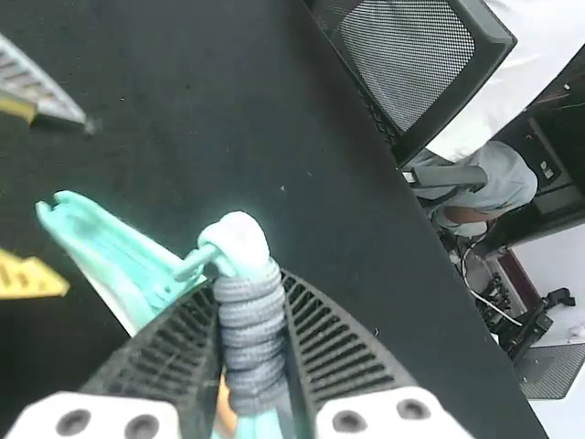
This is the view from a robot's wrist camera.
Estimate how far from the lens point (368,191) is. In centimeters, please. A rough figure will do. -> Roughly 52 centimeters from the viewpoint.
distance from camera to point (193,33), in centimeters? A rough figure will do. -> Looks like 49 centimeters.
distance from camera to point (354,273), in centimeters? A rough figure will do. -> That's 46 centimeters.
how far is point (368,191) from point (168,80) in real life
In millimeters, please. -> Looks like 266 millimeters.
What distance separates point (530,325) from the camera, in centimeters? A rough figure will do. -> It's roughly 162 centimeters from the lens.
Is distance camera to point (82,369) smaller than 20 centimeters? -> Nope
